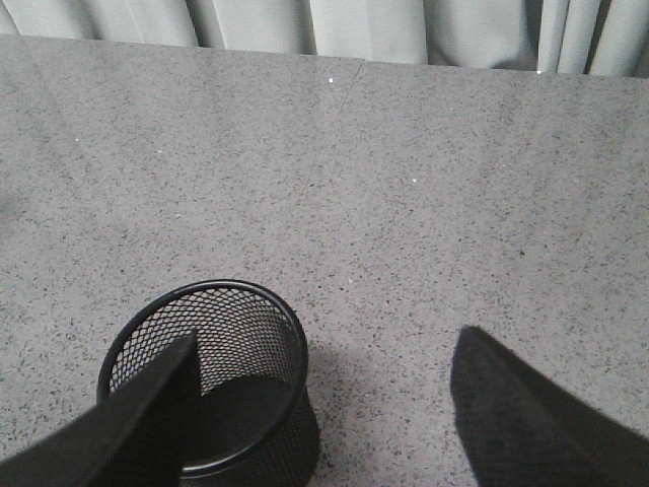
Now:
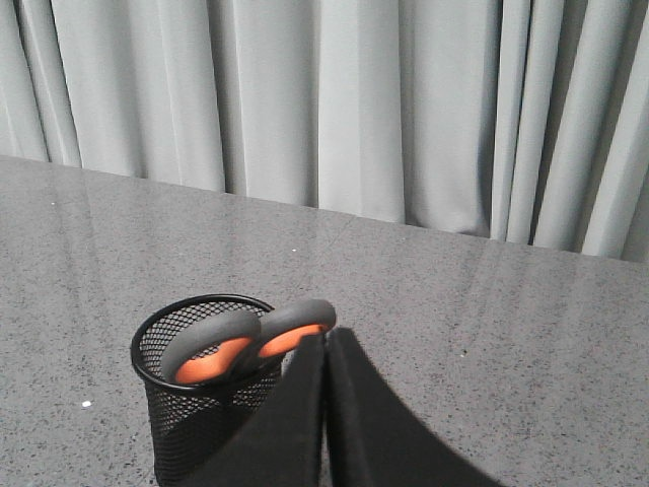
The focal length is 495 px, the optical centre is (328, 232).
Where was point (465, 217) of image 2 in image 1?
[506, 44]
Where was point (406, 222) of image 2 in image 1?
[430, 62]
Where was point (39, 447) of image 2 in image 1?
hidden
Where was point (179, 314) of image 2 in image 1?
[161, 312]
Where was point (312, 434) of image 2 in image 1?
on the gripper
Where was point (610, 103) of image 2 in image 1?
out of view
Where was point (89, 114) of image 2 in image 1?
out of view
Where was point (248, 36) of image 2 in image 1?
out of view
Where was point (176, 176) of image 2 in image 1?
[135, 32]
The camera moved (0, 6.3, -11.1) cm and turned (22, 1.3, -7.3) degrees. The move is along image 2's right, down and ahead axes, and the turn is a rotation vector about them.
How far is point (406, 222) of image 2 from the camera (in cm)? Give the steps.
Same point in image 1: (430, 62)
Lens distortion: small
Without the rotation = (430, 62) rotated by (-22, -1.3, 7.3) degrees = (421, 271)
Parallax in y = 271 - 222 = 49 px
Pixels from centre = 271 - 232 = 39 px
Depth = (focal length × move down - pixels from centre × move ahead) / parallax = (495 × 6.3 - 39 × (-11.1)) / 49 = (3118.5 - (-432.9)) / 49 = 3551.4 / 49 = 72.5 cm
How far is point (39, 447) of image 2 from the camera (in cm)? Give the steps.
Same point in image 1: hidden, so can't triangulate
Depth by eye ≈ 33.2 cm
